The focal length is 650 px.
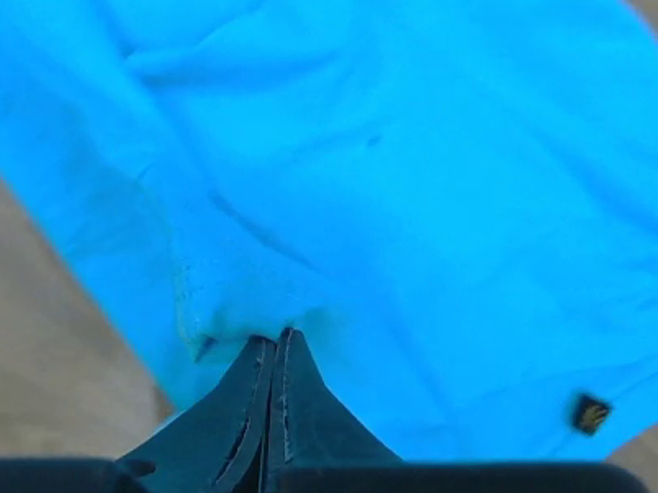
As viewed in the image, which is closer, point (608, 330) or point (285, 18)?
point (285, 18)

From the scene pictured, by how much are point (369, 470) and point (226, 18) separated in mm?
210

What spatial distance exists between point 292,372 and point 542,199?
0.18 meters

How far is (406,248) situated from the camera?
0.829 ft

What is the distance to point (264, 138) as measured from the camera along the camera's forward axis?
231mm

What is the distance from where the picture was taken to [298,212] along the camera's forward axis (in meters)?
0.24

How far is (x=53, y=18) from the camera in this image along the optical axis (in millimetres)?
204

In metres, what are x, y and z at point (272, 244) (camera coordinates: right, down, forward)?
(-0.021, 0.000, 0.240)

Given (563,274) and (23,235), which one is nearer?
(23,235)

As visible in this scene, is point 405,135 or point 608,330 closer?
point 405,135

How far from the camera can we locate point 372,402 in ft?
0.86

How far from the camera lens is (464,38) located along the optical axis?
237 mm

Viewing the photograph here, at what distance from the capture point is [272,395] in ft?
0.33

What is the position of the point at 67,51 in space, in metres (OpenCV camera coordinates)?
(-0.084, -0.063, 0.206)

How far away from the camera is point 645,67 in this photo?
252mm

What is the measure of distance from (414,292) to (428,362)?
0.03 m

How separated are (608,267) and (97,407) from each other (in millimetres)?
211
